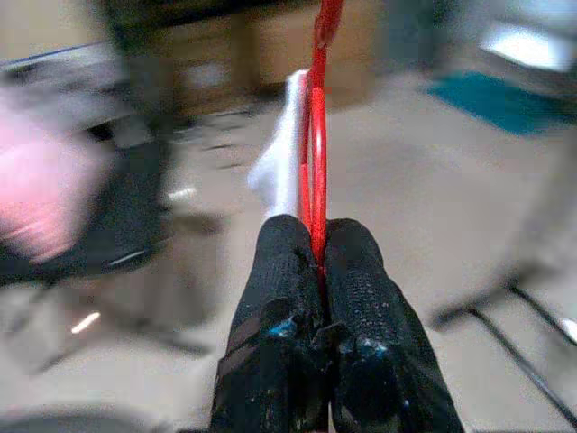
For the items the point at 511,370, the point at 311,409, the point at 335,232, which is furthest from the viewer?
the point at 511,370

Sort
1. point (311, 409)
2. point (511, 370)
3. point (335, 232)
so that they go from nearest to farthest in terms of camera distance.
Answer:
point (311, 409) → point (335, 232) → point (511, 370)

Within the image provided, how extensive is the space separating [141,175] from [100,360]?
0.507m

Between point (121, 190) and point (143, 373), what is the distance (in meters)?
0.459

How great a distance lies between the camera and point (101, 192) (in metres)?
0.845

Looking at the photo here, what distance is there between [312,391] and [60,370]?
1141 mm

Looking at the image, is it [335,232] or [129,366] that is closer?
[335,232]

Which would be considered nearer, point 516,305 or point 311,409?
point 311,409

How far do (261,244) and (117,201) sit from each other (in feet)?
2.728

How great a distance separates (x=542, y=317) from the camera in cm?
89.9

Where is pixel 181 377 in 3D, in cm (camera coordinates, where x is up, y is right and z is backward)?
(-40.3, -25.6, -88.4)

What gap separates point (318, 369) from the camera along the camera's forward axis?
6.0cm

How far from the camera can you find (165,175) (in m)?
0.931

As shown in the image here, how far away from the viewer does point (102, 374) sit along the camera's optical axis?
36.74 inches

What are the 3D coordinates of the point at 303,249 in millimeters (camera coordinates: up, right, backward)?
(-8, 3, -78)

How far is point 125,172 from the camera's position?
884mm

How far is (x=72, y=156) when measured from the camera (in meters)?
0.795

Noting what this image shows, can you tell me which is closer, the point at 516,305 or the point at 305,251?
the point at 305,251

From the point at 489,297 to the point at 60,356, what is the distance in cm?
113.9

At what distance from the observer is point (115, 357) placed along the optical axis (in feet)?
3.149

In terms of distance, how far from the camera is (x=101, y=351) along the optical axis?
97.9 cm

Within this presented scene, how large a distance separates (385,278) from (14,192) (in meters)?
0.792

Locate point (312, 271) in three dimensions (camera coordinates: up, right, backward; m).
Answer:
(-0.012, 0.005, -0.071)
